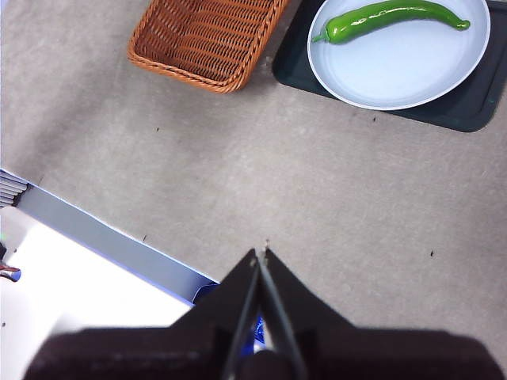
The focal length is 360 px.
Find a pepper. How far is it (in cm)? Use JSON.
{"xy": [388, 17], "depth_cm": 42.4}
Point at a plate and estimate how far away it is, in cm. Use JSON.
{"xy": [400, 71], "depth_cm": 42.2}
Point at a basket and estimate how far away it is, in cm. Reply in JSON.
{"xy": [202, 36], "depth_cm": 51.8}
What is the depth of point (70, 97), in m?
0.584
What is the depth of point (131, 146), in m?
0.520
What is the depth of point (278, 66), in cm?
47.8
